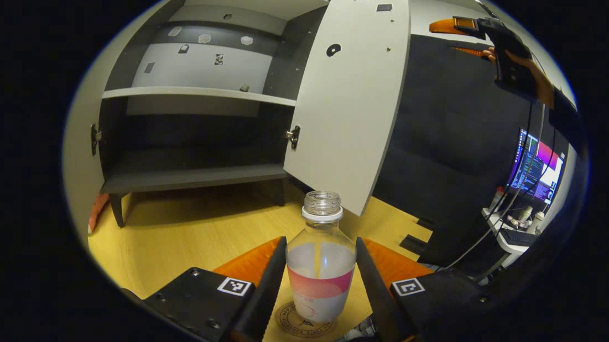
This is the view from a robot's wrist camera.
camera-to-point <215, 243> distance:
36 cm.
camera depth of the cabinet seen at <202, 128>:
51 cm.
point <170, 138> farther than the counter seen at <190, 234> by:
9 cm.
